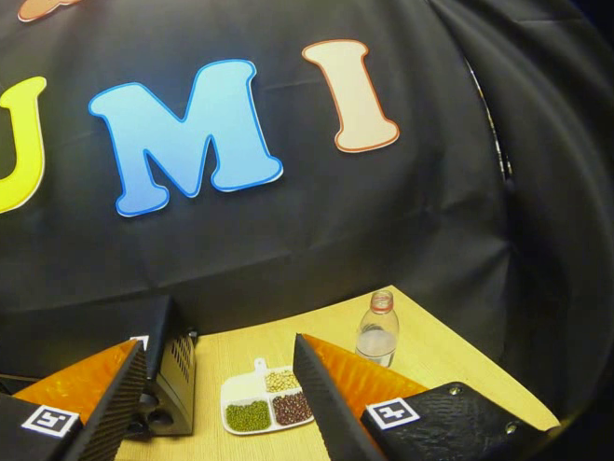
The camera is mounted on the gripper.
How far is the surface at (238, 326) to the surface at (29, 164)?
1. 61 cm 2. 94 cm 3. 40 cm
1
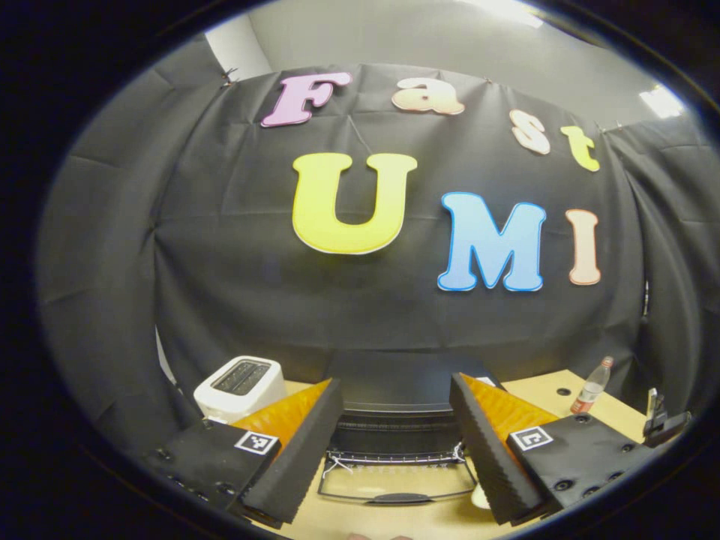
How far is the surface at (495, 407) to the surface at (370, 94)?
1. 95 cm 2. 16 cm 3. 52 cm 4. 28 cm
1
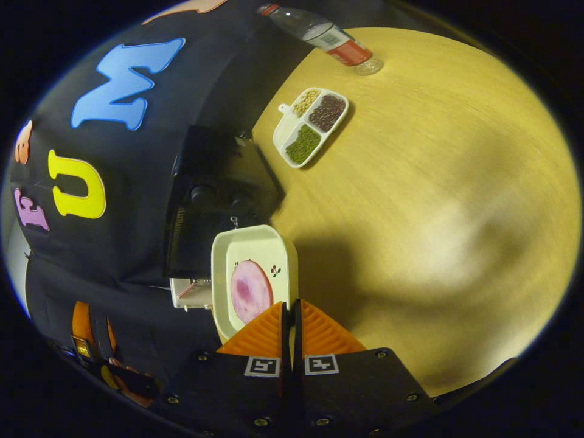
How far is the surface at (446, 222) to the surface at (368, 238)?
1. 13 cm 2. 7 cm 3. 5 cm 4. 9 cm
4
